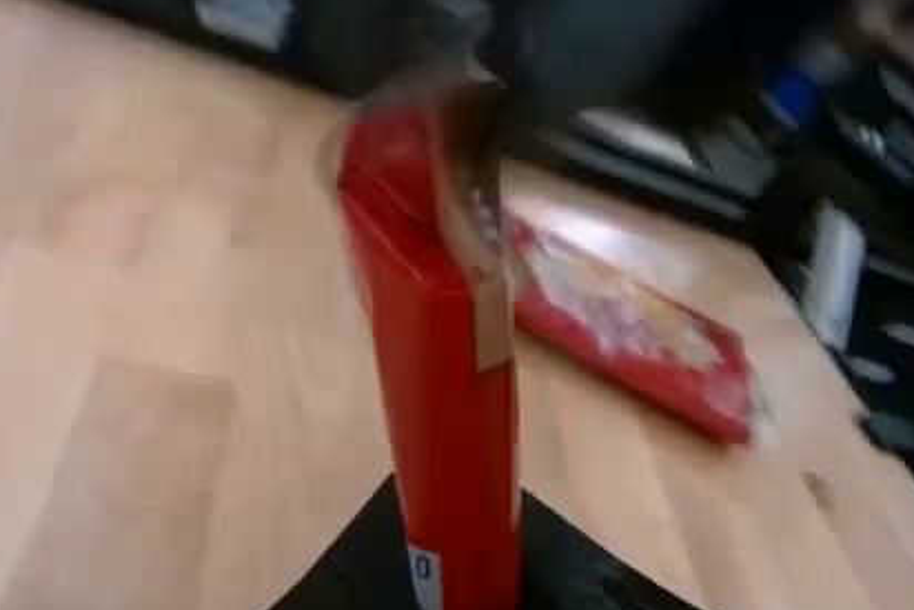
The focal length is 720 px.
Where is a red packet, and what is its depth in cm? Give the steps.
Pixel: (651, 344)
Edges: (528, 274), (754, 402)
Span in pixels = √((754 - 528)² + (402 - 274)²) = 260 px
Physical span ≈ 12.8 cm
Depth = focal length × physical span / span in pixels = 720 × 12.8 / 260 = 35.4 cm
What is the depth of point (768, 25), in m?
0.108
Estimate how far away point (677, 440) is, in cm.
33.6
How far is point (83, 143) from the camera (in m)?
0.337
